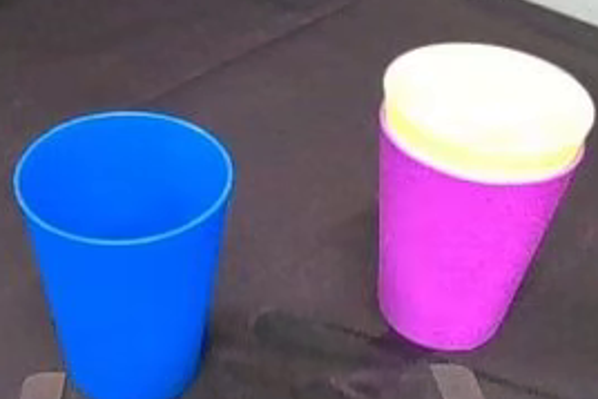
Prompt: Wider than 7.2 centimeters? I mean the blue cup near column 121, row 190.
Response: nope

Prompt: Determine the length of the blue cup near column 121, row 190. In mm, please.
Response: approximately 92 millimeters

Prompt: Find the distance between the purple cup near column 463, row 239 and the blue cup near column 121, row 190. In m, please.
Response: approximately 0.111 meters

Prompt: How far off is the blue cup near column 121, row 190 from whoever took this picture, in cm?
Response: approximately 29.7 centimeters

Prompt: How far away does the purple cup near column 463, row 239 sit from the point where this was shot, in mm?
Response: approximately 271 millimeters

